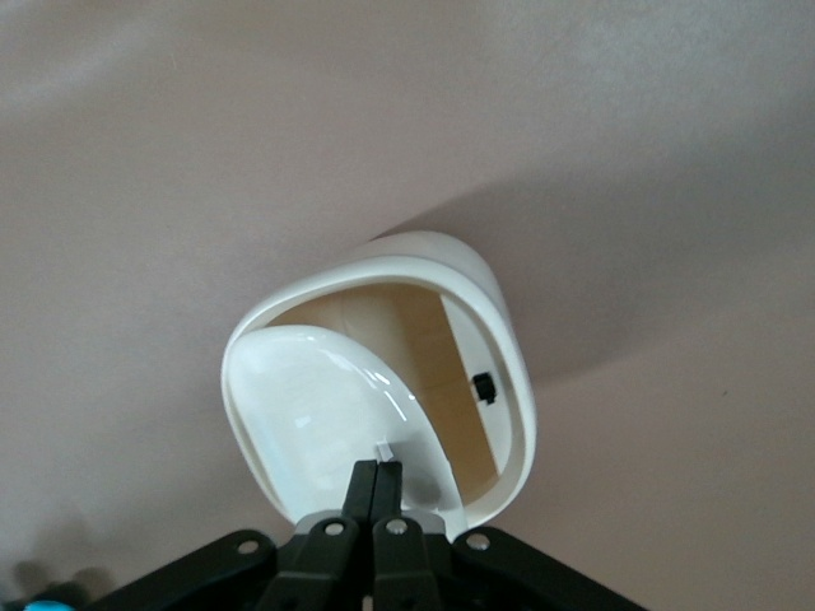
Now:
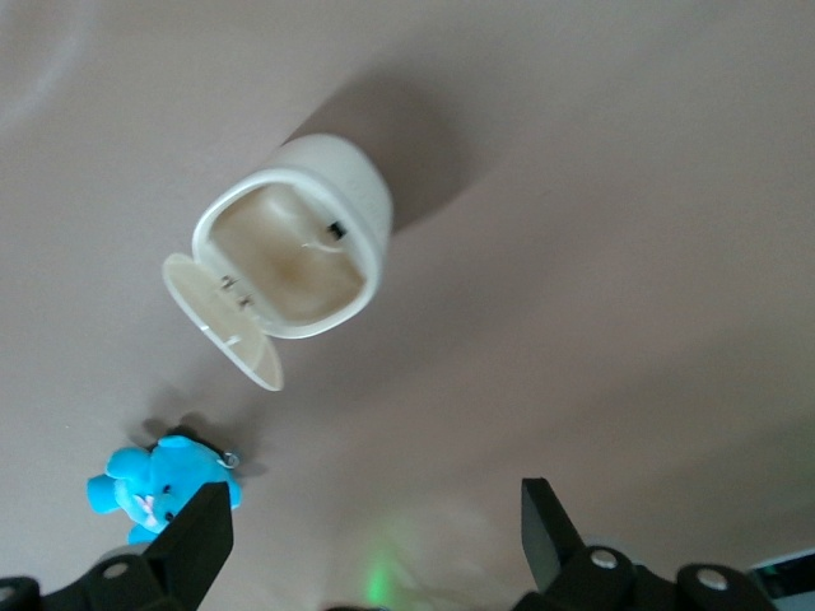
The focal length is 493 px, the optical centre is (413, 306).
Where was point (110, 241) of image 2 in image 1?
[81, 299]
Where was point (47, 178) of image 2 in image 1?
[29, 194]
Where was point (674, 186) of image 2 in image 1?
out of view
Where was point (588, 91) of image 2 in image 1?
out of view
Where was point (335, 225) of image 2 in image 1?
[486, 377]
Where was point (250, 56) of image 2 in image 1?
[382, 112]
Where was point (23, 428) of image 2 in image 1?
out of view
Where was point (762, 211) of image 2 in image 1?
out of view
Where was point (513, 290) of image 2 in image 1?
[633, 512]
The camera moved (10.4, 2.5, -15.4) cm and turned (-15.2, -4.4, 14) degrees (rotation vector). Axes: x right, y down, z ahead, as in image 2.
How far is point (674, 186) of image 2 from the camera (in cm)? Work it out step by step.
Match in image 1: out of view, so can't triangulate
Estimated depth ≈ 44.0 cm
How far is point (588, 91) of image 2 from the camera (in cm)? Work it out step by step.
Match in image 1: out of view, so can't triangulate
Estimated depth ≈ 40.3 cm
